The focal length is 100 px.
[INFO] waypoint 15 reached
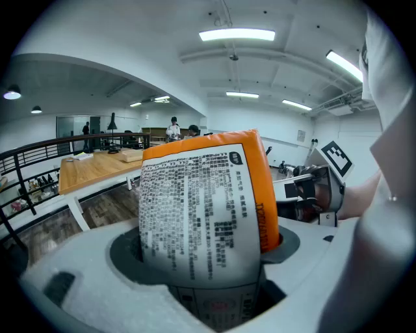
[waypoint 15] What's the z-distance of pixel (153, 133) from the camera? 610 cm
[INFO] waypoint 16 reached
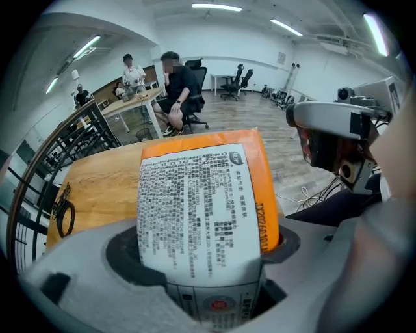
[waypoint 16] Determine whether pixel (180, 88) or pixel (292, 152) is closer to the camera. Pixel (180, 88)
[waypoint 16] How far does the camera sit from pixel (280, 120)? 210 cm
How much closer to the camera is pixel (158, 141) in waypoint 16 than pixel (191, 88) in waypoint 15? 266 cm
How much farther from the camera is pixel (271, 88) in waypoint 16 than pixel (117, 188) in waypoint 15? 199 cm
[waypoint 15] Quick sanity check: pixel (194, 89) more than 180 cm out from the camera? Yes
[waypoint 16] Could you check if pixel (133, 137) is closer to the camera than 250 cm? Yes
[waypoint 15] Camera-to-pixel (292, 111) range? 356 cm
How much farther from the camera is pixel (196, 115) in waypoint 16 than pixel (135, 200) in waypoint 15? 84 cm
